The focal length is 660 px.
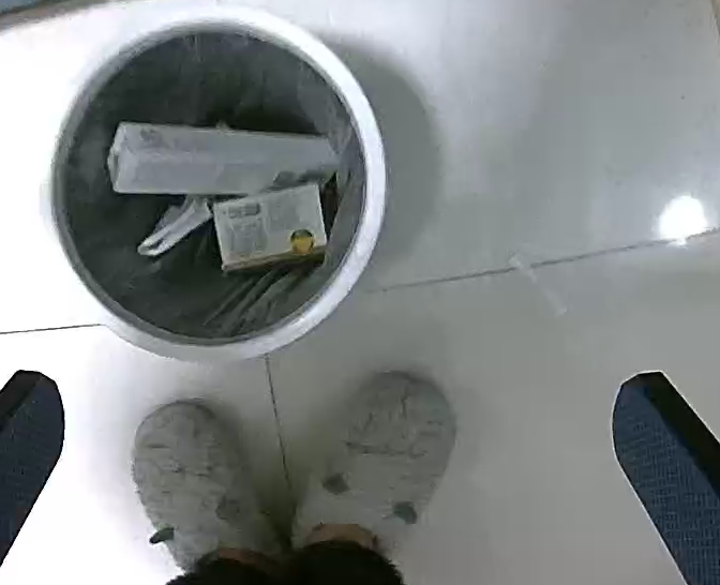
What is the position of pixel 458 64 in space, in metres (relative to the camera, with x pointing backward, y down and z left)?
(-0.697, -0.249, -0.110)

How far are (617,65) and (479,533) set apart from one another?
22.43 inches

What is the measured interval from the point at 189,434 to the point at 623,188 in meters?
0.548

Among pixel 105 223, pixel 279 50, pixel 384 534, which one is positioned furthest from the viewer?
pixel 384 534

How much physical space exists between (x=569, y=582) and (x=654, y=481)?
77.2 cm

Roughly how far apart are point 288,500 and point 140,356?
0.771 feet

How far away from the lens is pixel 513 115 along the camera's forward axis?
70.3 centimetres

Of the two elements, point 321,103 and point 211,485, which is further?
point 211,485

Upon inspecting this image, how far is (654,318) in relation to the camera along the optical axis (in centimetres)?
72.7

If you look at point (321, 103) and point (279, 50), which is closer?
point (279, 50)

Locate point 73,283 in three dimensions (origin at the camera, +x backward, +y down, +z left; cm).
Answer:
(-44.7, -0.2, 20.5)

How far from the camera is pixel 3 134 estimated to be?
2.273 ft

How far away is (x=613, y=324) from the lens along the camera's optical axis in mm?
727

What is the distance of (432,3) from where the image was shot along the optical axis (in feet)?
2.265

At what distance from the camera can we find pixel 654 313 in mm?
727

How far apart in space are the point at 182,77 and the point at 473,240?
358mm

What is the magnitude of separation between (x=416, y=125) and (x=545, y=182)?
0.518 feet

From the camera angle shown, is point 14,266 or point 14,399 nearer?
point 14,399

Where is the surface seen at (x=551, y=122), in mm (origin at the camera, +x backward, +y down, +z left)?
(-704, -185, -215)

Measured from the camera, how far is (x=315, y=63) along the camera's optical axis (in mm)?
423

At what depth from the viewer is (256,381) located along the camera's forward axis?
2.380ft

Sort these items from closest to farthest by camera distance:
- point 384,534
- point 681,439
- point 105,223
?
point 681,439
point 105,223
point 384,534

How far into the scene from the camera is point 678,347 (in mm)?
731
